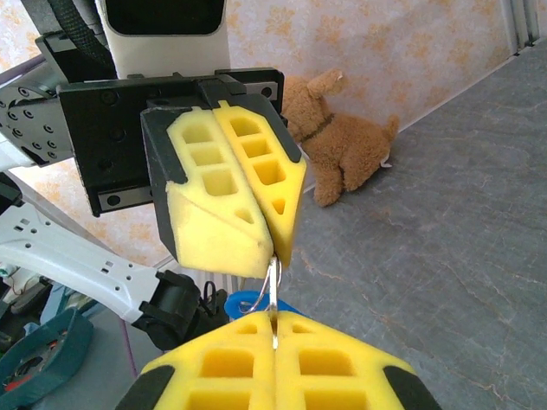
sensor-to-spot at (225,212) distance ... 10.2 cm
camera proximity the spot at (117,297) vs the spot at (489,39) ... The spot at (117,297)
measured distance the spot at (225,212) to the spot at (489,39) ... 79.9 cm
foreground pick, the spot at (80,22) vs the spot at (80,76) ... The spot at (80,22)
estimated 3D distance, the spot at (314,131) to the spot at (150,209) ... 40.8 cm
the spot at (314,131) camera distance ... 57.4 cm
